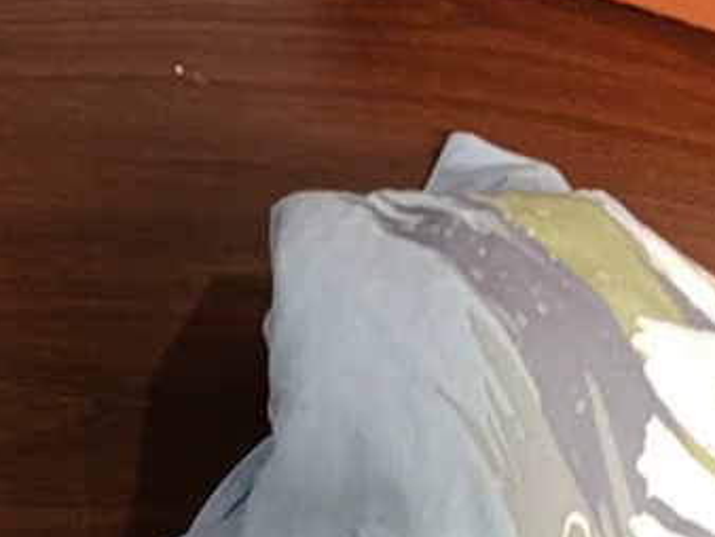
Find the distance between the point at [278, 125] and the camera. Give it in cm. Roughly 27.5 cm
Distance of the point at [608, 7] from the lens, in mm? Roughly 361 mm
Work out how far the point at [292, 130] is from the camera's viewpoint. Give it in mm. Roughly 275 mm
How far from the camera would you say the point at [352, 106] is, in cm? Roughly 28.7 cm
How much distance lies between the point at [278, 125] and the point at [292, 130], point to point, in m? Roughly 0.006 m
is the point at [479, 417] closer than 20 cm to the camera Yes
